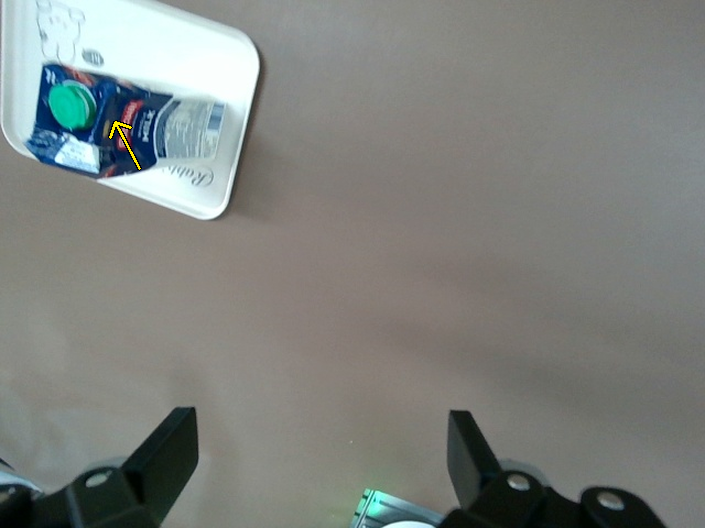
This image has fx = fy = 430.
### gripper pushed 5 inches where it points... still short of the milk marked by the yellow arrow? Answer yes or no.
yes

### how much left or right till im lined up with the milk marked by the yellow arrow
7 inches left

